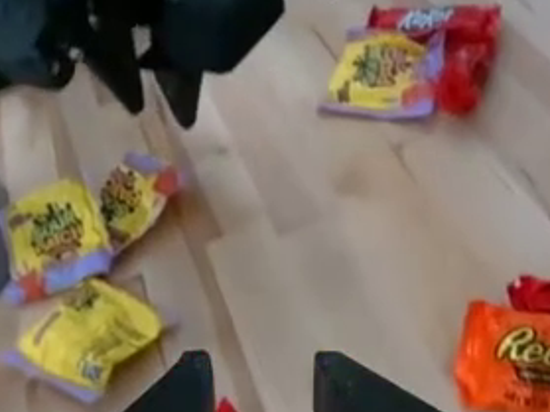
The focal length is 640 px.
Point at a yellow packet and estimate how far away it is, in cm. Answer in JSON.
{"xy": [50, 221], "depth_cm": 43.3}
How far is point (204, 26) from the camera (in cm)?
29.3
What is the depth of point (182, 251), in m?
0.405
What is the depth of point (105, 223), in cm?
42.2
